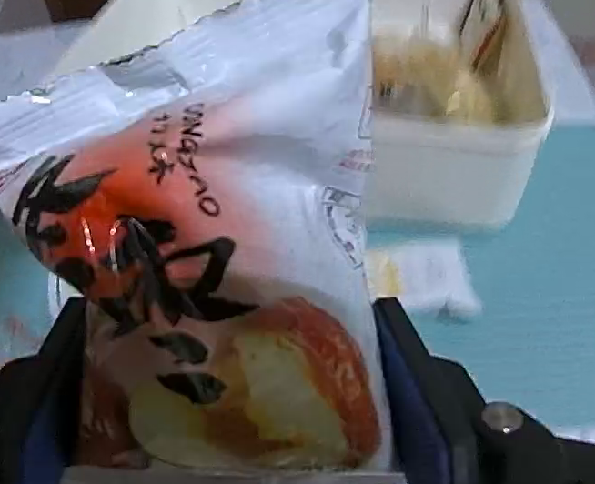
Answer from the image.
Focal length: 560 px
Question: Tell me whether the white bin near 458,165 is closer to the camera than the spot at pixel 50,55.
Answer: Yep.

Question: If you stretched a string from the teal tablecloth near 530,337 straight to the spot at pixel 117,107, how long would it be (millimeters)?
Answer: 263 millimeters.

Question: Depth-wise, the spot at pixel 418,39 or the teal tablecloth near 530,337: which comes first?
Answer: The teal tablecloth near 530,337.

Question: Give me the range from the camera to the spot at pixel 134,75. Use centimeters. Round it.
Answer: 9 centimeters.

